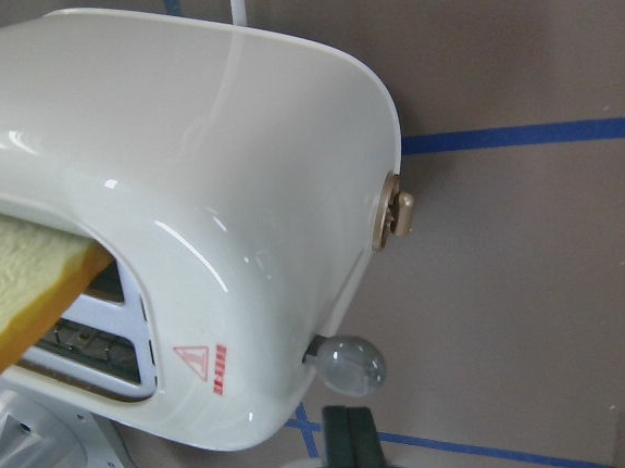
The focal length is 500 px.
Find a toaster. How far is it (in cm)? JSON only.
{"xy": [225, 155], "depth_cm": 15.6}
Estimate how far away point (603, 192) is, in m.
0.248
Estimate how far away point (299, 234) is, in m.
0.163
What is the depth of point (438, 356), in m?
0.342
